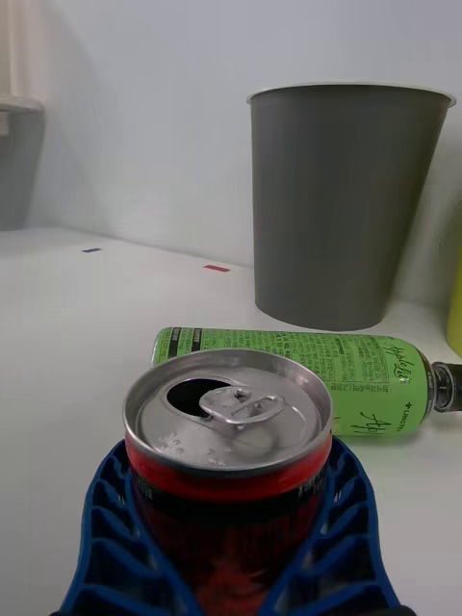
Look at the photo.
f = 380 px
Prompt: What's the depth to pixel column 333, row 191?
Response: I'd say 0.344 metres.

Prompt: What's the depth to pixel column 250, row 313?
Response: I'd say 0.445 metres.

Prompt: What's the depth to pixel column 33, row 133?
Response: I'd say 0.843 metres.

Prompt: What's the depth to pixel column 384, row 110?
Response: I'd say 0.306 metres.

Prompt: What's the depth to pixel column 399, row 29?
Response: I'd say 0.417 metres.

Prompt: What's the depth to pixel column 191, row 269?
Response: I'd say 0.611 metres.

